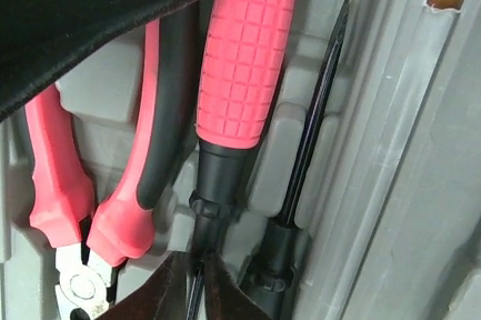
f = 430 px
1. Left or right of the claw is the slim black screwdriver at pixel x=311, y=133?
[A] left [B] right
B
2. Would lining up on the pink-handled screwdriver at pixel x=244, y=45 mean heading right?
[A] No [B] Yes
B
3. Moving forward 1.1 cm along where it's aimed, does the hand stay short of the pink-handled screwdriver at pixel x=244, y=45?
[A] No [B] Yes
B
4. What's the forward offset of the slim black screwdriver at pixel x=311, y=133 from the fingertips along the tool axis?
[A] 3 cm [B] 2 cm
B
